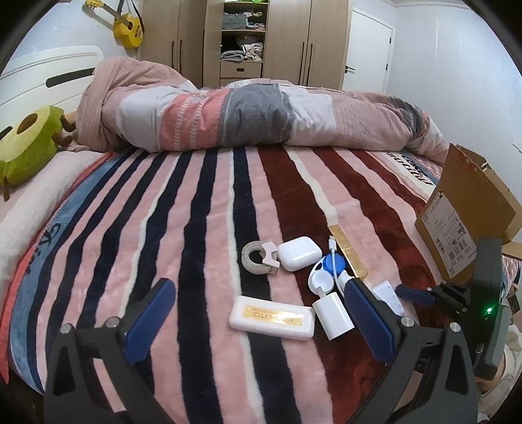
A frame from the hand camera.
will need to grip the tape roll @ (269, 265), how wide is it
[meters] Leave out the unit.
0.042

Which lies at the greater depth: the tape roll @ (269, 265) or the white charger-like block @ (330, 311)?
tape roll

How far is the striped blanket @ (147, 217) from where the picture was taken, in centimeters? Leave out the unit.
29.0

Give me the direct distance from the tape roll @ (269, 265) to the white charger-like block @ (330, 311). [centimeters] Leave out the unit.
8.7

